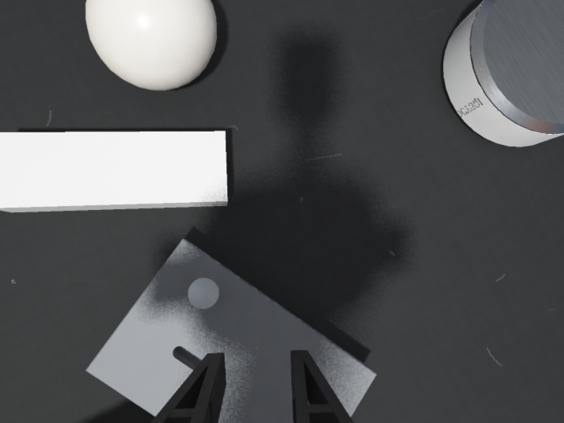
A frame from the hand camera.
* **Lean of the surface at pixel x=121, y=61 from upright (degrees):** 25°
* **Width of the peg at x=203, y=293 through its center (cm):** 1.3 cm
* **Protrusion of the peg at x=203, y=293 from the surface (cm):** 1.6 cm
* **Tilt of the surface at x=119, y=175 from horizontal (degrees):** 0°
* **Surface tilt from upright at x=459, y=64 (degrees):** 0°
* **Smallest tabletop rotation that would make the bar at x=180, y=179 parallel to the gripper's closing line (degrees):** 1°
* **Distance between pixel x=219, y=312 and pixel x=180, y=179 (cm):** 6.4 cm
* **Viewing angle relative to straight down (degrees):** 10°
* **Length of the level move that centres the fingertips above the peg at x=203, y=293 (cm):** 2.9 cm
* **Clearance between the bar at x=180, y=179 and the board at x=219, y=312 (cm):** 1.7 cm
